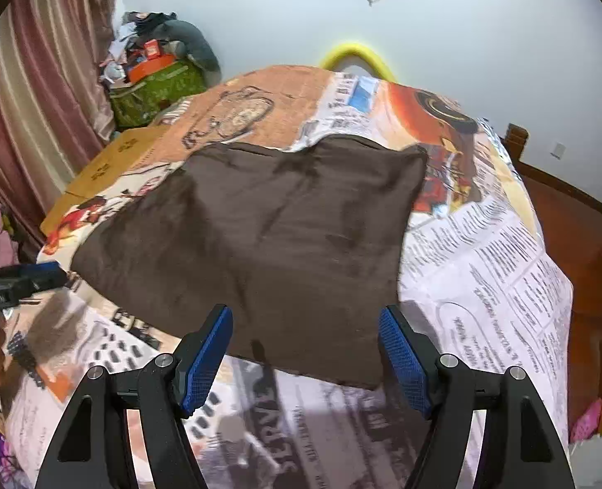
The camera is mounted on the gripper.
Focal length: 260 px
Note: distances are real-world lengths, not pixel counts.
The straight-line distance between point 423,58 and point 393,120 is 0.915 m.
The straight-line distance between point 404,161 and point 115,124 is 1.941 m.
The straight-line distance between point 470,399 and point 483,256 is 0.156 m.
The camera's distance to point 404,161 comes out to 0.231 m.
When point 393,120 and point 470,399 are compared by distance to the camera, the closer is point 470,399.
